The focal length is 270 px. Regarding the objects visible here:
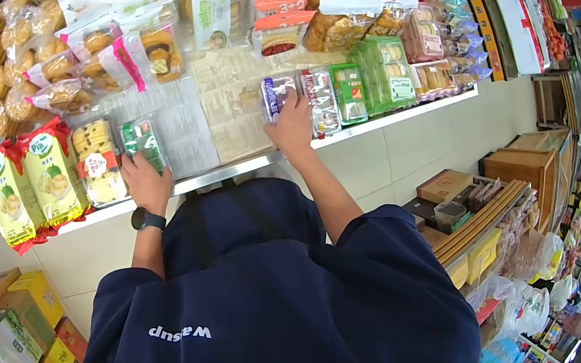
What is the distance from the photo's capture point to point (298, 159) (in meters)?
0.512

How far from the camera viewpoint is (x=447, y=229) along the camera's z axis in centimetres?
145.4

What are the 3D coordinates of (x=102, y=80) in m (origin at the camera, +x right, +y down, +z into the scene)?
(-0.407, -0.227, 0.459)

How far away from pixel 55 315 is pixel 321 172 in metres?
1.758

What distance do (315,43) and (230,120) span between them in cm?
30.3

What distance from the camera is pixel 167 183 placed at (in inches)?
19.94

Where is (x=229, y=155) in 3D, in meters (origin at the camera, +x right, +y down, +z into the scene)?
(-0.153, -0.065, 0.666)

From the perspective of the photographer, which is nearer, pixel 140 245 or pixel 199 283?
pixel 199 283

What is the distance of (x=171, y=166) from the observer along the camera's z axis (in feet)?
2.052

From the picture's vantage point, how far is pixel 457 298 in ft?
0.730

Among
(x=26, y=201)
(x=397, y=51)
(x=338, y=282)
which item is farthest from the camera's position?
(x=397, y=51)

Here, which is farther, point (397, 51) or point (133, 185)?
point (397, 51)

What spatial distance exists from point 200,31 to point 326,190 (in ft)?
1.442

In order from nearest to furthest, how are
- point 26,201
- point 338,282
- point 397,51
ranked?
point 338,282 → point 26,201 → point 397,51

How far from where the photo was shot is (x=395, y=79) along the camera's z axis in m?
0.607

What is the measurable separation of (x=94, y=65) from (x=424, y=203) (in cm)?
195.2

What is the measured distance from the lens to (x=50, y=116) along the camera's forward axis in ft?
1.473

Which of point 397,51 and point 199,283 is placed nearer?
point 199,283

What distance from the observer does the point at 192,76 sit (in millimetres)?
594

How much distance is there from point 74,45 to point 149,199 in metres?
0.361

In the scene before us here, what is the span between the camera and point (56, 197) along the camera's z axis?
418 millimetres

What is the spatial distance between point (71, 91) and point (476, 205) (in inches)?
83.35

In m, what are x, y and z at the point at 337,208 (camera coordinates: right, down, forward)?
(0.085, 0.049, 0.485)
